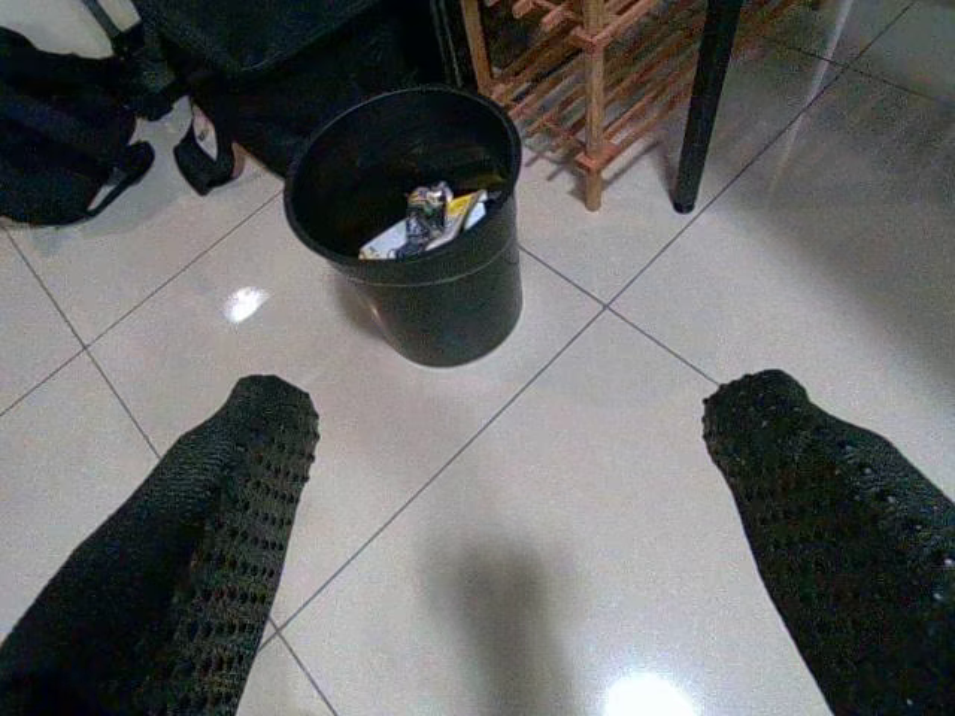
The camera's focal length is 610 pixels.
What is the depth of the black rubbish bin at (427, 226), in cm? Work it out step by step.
Physical size ≈ 22.8 cm
Edge pixels: (293, 228), (515, 225)
Size in the image = √((515 − 293)² + (228 − 225)²) = 222 px
Depth = focal length × physical size / size in the image = 610 × 22.8 / 222 = 62.6 cm
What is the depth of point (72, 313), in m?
0.972
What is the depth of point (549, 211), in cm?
89.3
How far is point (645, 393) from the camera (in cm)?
74.4
